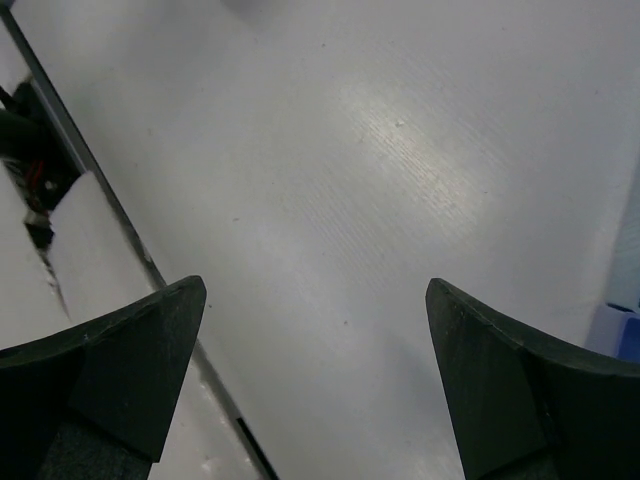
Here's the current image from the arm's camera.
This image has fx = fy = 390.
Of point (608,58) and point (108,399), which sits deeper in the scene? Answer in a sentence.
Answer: Out of point (608,58) and point (108,399), the one further from the camera is point (608,58).
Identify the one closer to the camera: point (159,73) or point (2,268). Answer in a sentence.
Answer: Out of point (159,73) and point (2,268), closest to the camera is point (159,73).
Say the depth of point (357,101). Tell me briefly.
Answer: The image puts point (357,101) at a depth of 333 mm.
